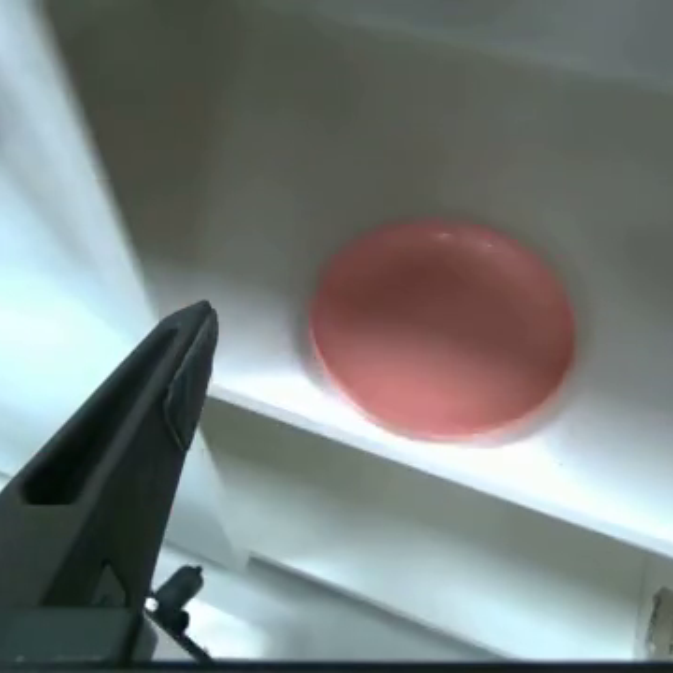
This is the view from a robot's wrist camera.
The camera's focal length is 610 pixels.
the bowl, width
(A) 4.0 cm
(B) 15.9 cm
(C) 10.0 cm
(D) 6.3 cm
B
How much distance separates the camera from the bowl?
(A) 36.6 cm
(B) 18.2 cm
A
